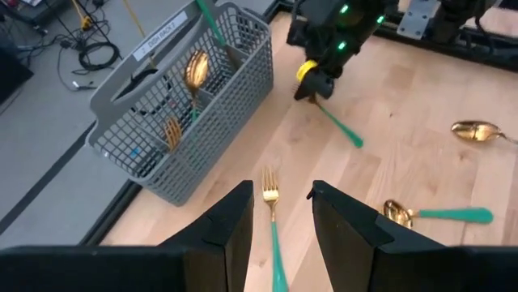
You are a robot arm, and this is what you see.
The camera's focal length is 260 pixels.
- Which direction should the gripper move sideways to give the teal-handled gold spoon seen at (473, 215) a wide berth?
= left
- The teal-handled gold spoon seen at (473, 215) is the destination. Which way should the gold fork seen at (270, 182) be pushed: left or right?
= right
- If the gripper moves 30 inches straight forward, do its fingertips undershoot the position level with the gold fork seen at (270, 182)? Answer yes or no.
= no
